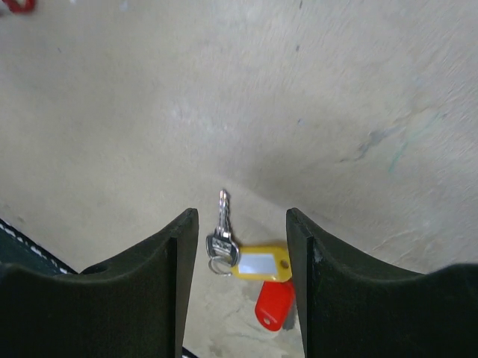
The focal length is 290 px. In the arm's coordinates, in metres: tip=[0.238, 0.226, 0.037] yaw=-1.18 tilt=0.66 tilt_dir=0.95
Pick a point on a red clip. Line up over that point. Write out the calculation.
Red clip: at (276, 298)
Where the gripper would land: (259, 195)
Offset right in the picture ≈ 0.014 m
Offset up in the picture ≈ -0.068 m
Picture right, in the arm's axes = (cos(yaw), sin(yaw)) = (cos(-1.18), sin(-1.18)) = (0.381, -0.925)
Picture up, in the arm's axes = (-sin(yaw), cos(yaw)) = (0.925, 0.381)
Move = offset right × picture right + offset up × picture up = 0.014 × (0.381, -0.925) + (-0.068) × (0.925, 0.381) = (-0.058, -0.039) m
New position = tip + move = (0.238, 0.226) + (-0.058, -0.039) = (0.180, 0.187) m
Length of the move = √((-0.058)² + (-0.039)²) = 0.070 m
Lined up already (within 0.02 m)? 0.070 ≥ 0.02, so no
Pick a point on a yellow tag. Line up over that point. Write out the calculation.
Yellow tag: at (261, 262)
Where the gripper would land: (259, 195)
Offset right in the picture ≈ 0.004 m
Offset up in the picture ≈ -0.043 m
Picture right, in the arm's axes = (cos(yaw), sin(yaw)) = (cos(-1.18), sin(-1.18)) = (0.381, -0.925)
Picture up, in the arm's axes = (-sin(yaw), cos(yaw)) = (0.925, 0.381)
Move = offset right × picture right + offset up × picture up = 0.004 × (0.381, -0.925) + (-0.043) × (0.925, 0.381) = (-0.038, -0.020) m
New position = tip + move = (0.238, 0.226) + (-0.038, -0.020) = (0.200, 0.206) m
Length of the move = √((-0.038)² + (-0.020)²) = 0.043 m
Lined up already (within 0.02 m)? 0.043 ≥ 0.02, so no
